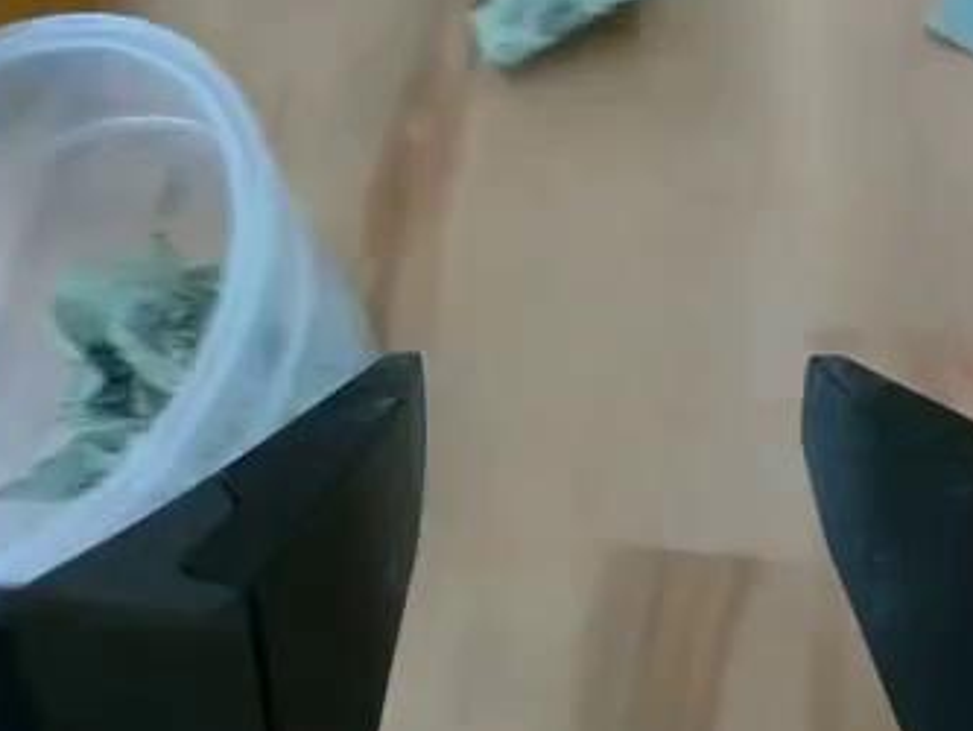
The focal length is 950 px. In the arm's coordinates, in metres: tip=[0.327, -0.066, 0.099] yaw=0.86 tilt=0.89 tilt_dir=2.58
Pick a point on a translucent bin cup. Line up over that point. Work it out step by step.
Translucent bin cup: at (65, 144)
Where the gripper would land: (672, 561)
Gap right in the picture ≈ -0.112 m
Gap up in the picture ≈ 0.072 m
Picture right, in the arm's axes = (cos(yaw), sin(yaw)) = (cos(0.86), sin(0.86)) = (0.652, 0.758)
Picture up, in the arm's axes = (-sin(yaw), cos(yaw)) = (-0.758, 0.652)
Move = gap right × picture right + gap up × picture up = -0.112 × (0.652, 0.758) + 0.072 × (-0.758, 0.652) = (-0.128, -0.038) m
Goal = tip + move = (0.327, -0.066) + (-0.128, -0.038) = (0.199, -0.104) m
Length of the move = √((-0.128)² + (-0.038)²) = 0.134 m
Already lined up (within 0.02 m)? 0.134 ≥ 0.02, so no
